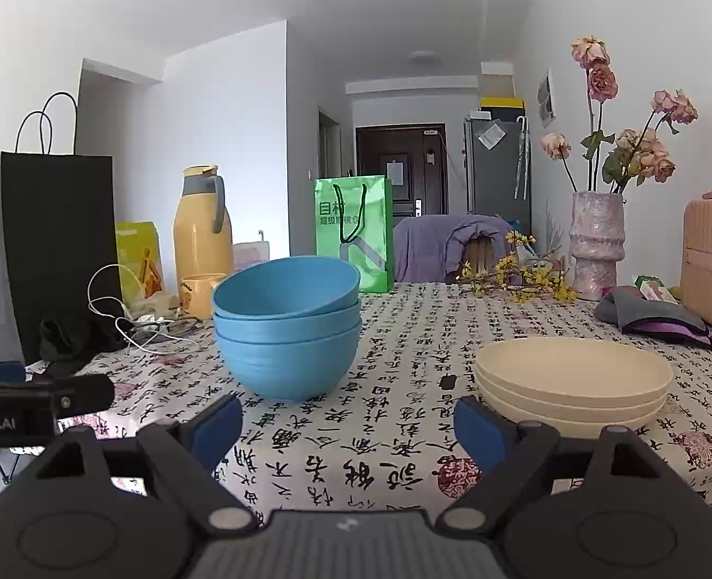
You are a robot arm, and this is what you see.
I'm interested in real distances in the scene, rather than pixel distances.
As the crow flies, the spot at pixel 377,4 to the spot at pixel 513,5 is 1064 mm.
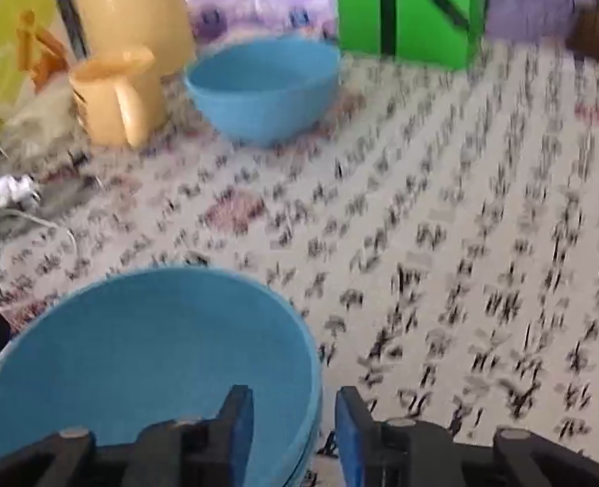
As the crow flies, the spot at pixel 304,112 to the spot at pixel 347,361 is 232 mm.
